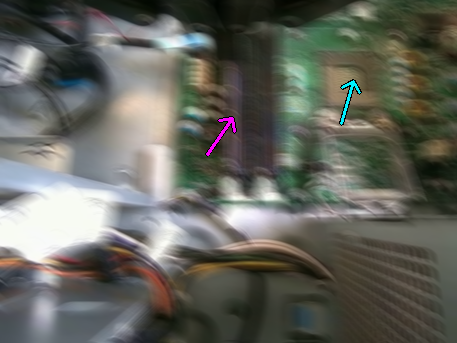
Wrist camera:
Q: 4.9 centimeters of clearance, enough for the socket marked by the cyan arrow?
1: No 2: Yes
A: 2
